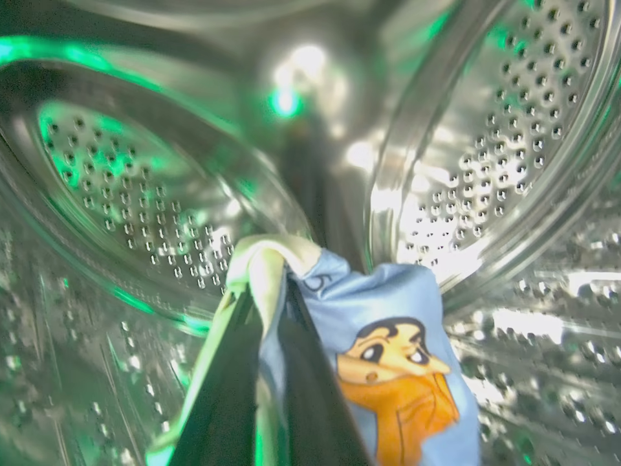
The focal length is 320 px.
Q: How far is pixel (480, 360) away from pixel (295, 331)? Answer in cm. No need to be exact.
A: My estimate is 28 centimeters.
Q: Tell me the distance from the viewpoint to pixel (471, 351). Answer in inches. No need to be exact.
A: That's 12 inches.
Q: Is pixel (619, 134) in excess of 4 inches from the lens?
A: yes
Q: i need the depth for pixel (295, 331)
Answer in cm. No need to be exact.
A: Roughly 7 centimeters from the viewpoint.
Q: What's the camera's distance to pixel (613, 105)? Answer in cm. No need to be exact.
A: Approximately 22 centimeters.
